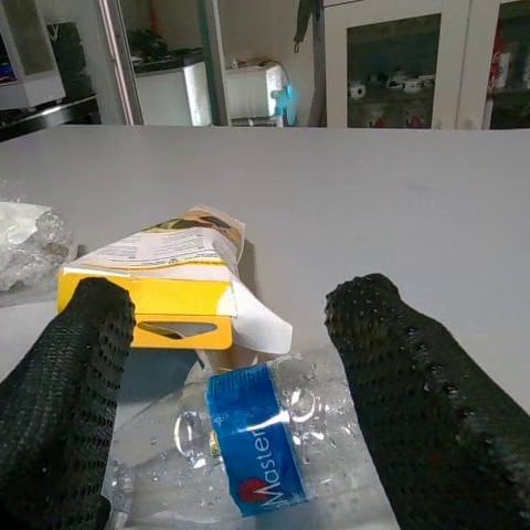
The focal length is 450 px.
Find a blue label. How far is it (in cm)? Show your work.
Location: (258, 441)
Endpoints: (220, 449), (287, 431)
Apparent span = √((287 − 220)² + (449 − 431)²) = 69 px
Actual span ≈ 2.3 cm
Distance from the camera = focal length × actual span ÷ apparent span = 450 × 2.3 ÷ 69 = 15.0 cm
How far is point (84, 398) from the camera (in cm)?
6.7
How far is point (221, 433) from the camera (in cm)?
14.7
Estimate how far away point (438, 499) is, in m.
0.064
